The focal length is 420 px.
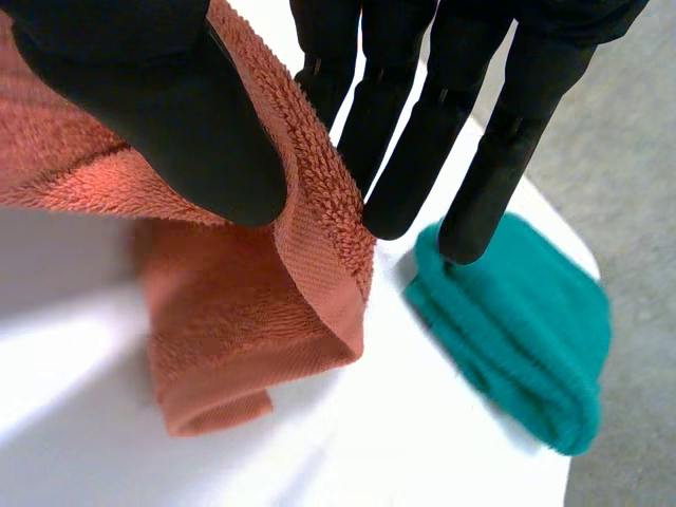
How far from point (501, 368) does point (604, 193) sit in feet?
1.39

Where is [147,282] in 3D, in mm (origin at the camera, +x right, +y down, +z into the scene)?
(-101, 18, 225)

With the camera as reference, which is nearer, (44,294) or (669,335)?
(44,294)

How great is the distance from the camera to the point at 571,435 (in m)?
0.29

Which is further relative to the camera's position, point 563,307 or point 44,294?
point 563,307

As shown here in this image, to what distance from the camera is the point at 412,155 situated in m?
0.13

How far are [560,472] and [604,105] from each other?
0.46 metres

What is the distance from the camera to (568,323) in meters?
0.33

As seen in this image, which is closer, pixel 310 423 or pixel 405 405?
pixel 310 423

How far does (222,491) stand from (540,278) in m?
0.29

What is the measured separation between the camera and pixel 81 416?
0.599 ft

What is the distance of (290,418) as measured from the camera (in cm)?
23.4

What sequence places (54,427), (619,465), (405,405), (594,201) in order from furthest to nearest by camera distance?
(619,465) → (594,201) → (405,405) → (54,427)

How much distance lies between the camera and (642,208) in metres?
0.57

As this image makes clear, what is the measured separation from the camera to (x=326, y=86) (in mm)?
129

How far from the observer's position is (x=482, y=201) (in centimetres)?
12.3

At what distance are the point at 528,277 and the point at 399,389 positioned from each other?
14.7 centimetres

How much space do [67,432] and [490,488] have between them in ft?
0.86

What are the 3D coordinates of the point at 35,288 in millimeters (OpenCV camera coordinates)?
(-144, 19, 198)

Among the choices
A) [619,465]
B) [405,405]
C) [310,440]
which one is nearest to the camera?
[310,440]

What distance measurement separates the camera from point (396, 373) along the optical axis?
293 millimetres

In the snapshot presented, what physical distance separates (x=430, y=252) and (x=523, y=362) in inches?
3.83

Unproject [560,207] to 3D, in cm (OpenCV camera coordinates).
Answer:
(34.1, -6.4, 62.5)
